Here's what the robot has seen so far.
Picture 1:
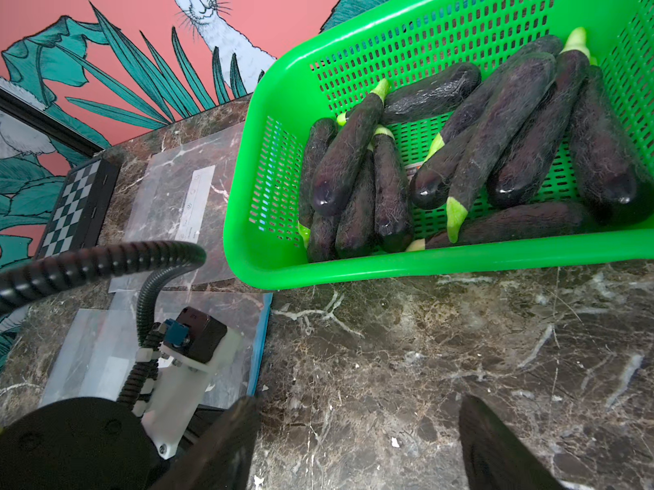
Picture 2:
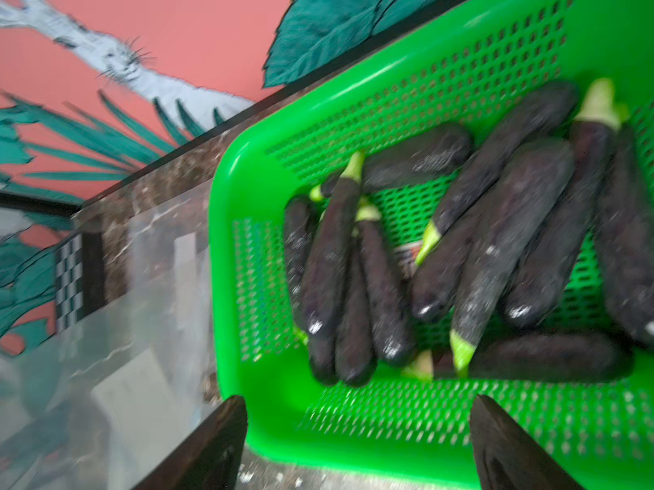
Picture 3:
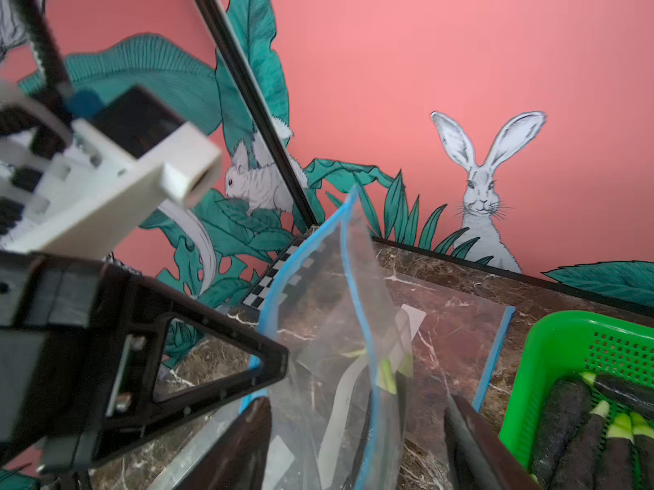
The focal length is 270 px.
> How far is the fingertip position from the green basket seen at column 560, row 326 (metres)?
0.374 meters
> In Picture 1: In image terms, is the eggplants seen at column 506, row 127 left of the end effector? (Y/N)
N
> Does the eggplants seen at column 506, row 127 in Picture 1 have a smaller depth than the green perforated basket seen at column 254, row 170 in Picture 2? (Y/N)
Y
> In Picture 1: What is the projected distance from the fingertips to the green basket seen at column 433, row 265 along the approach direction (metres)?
0.092 meters
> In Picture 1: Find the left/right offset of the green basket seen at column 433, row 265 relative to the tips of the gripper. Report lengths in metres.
right: 0.049 meters
